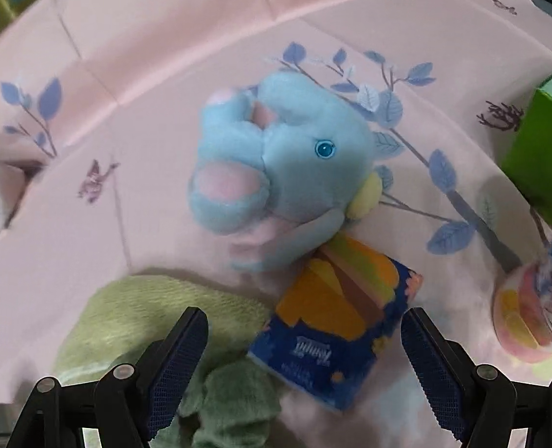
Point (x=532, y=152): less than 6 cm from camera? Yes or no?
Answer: No.
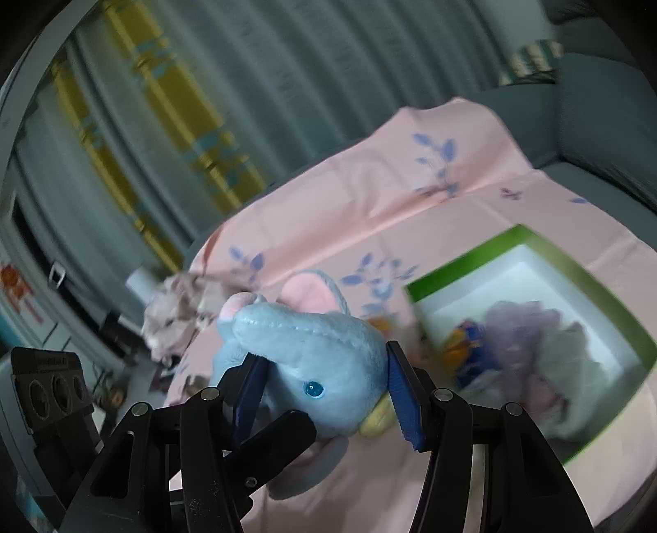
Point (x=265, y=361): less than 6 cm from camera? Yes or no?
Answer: No.
